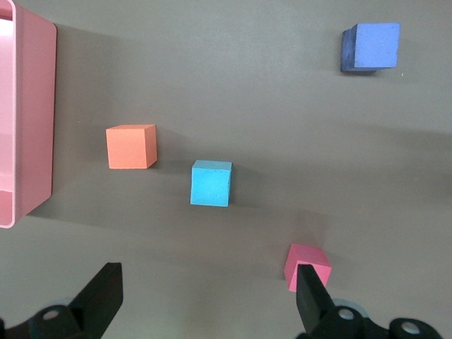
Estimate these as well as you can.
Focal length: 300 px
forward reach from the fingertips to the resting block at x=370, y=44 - 263 mm
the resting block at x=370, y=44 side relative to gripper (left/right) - Right
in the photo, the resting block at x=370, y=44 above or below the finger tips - Above
